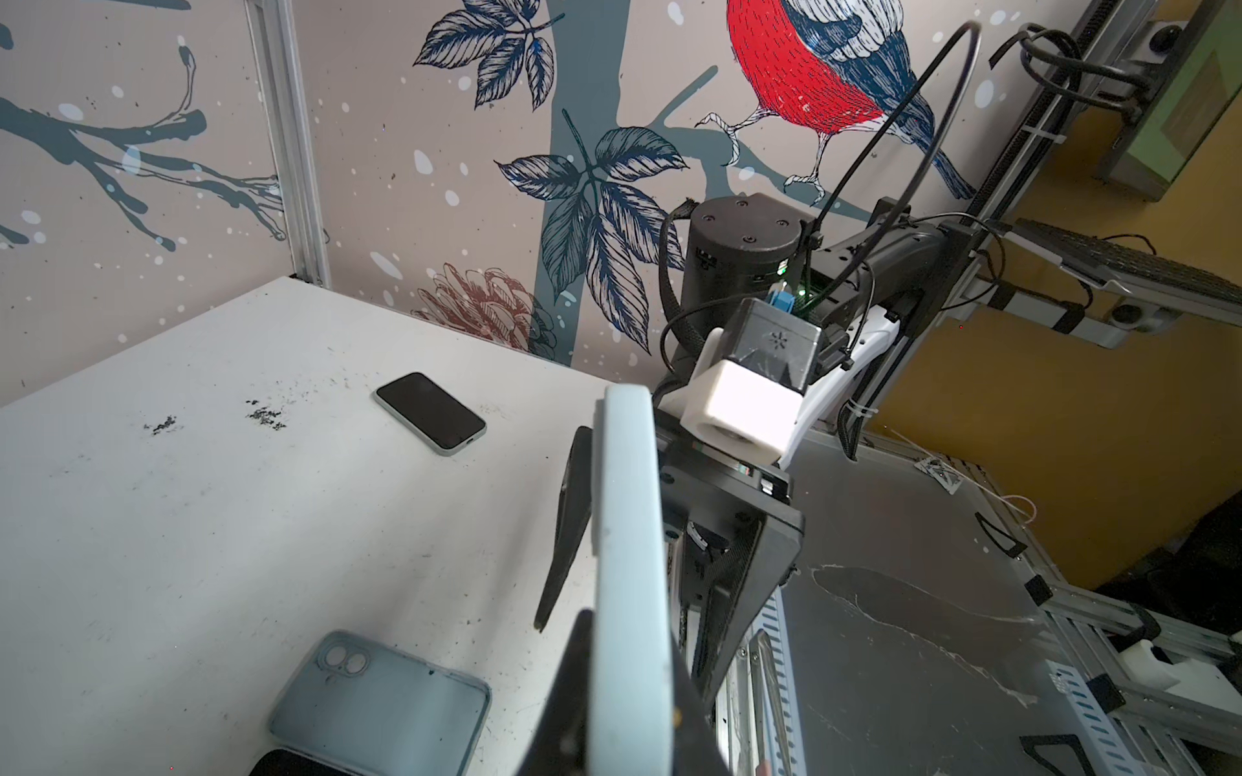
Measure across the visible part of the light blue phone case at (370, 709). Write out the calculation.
Physical span: about 15.1 cm
Endpoints: (291, 681), (473, 747)
Apparent span = sqrt((473 - 291)^2 + (747 - 681)^2) = 194 px
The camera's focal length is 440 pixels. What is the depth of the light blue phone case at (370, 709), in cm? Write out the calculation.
Distance = focal length * physical span / apparent span = 440 * 15.1 / 194 = 34.2 cm
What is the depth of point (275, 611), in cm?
37.7
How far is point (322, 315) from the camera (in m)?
0.71
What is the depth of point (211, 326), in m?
0.63
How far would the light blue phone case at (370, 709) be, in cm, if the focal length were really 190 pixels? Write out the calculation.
Distance = focal length * physical span / apparent span = 190 * 15.1 / 194 = 14.8 cm
